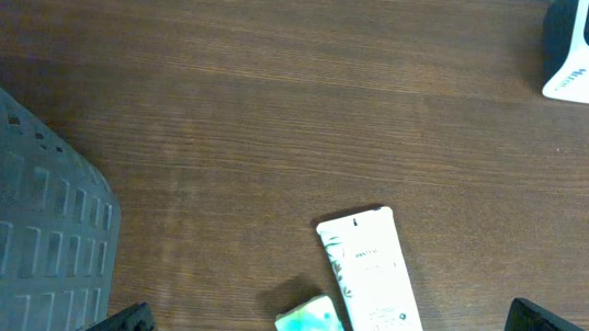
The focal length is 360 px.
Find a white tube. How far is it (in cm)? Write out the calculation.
Location: (358, 236)
Endpoints: (350, 314), (413, 297)
Apparent size = √((413 − 350)² + (314 − 297)²) = 65 px
Physical size ≈ 6.0 cm
Distance = focal length × physical size / apparent size = 360 × 6.0 / 65 = 33.2 cm
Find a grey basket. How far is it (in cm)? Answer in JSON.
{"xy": [51, 208], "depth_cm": 21.4}
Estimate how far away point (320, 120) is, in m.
0.382
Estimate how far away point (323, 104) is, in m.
0.386
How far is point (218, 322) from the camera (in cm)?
32.5
